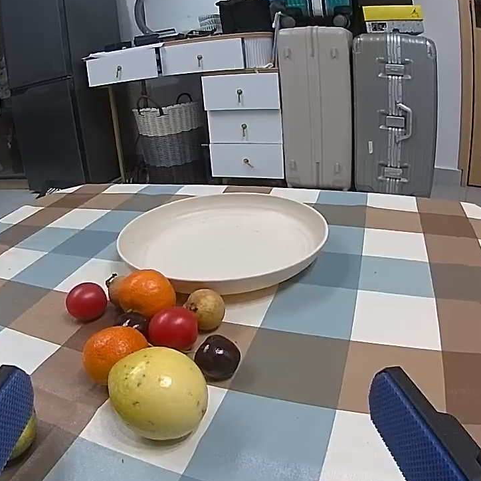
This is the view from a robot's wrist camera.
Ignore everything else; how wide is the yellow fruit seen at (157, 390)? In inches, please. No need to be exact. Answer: 2
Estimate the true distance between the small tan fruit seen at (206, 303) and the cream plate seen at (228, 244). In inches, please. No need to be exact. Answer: 5
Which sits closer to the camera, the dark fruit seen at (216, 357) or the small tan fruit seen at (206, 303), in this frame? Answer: dark fruit
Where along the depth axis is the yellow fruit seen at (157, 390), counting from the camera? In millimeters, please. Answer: 182
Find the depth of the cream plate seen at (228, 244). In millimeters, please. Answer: 402
